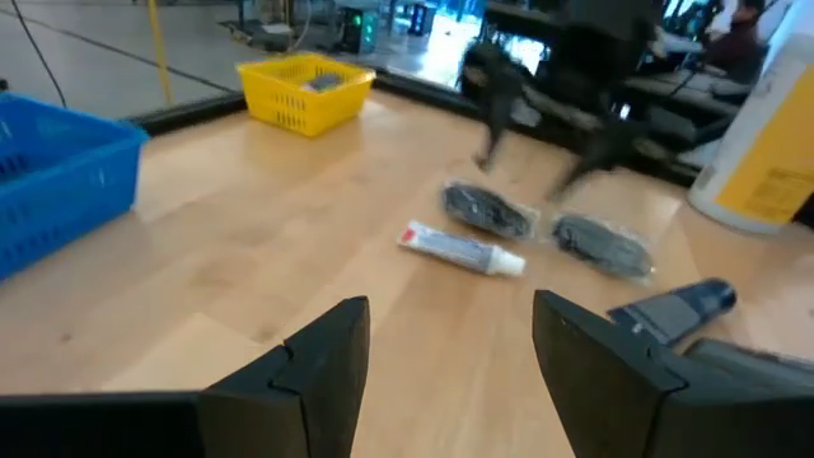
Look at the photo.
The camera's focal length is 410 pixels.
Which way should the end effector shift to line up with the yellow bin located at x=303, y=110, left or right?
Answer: I'd say left.
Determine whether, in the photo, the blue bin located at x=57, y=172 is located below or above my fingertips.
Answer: The blue bin located at x=57, y=172 appears above the fingertips in the photo.
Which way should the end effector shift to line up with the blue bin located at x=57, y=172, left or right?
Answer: I'd say left.
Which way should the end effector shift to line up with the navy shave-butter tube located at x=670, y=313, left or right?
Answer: I'd say right.
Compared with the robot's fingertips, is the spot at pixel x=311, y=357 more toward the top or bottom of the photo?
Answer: The spot at pixel x=311, y=357 is nearer the bottom of the photo than the robot's fingertips.
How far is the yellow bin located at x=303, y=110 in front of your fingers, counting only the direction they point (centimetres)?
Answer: About 38.9 centimetres along the axis.
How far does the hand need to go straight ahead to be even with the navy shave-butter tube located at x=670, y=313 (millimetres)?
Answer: 164 millimetres forward.
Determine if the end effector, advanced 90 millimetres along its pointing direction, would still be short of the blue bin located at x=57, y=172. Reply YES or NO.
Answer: YES
